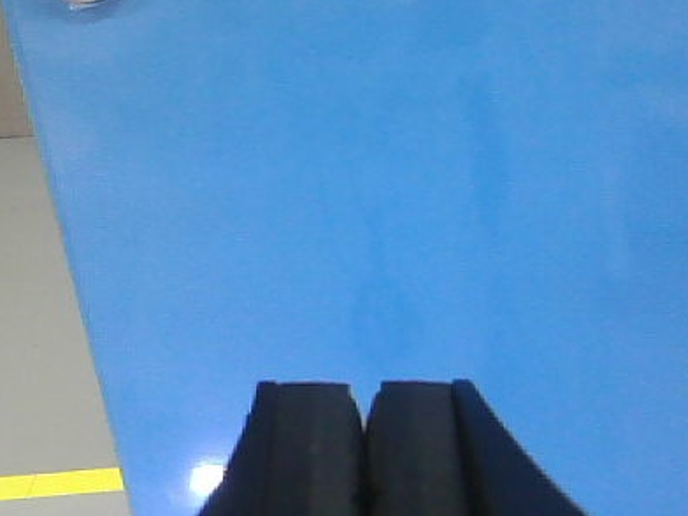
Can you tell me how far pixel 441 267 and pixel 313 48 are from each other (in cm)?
14.1

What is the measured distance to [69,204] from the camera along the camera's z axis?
18.38 inches

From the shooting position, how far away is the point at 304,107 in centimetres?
43.2

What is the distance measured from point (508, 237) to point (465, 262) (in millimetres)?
27

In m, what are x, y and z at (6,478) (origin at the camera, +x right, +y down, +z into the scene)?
(-0.574, 0.374, 1.515)

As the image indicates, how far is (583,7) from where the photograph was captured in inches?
15.75

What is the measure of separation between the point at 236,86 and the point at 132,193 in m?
0.085

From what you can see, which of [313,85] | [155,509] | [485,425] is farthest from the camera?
[155,509]

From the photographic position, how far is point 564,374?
50.9cm

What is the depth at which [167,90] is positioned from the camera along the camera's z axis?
1.415 ft

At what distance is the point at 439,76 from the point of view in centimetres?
42.0

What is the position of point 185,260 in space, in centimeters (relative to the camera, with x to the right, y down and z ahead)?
(-8.8, 0.1, 48.1)

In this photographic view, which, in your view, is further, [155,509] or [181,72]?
[155,509]

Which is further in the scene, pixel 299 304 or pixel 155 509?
pixel 155 509

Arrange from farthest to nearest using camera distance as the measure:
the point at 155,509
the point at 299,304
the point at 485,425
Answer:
the point at 155,509 → the point at 299,304 → the point at 485,425

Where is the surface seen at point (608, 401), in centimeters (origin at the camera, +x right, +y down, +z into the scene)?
(15.6, 8.5, 51.7)

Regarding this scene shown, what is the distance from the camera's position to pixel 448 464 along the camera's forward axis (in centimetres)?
9.7

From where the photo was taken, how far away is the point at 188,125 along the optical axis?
0.440 metres

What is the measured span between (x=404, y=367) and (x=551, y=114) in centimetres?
17.4

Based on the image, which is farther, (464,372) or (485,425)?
(464,372)

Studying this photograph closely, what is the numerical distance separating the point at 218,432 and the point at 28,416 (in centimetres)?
123.7

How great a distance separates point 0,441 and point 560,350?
135.4cm

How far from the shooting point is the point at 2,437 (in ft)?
5.279
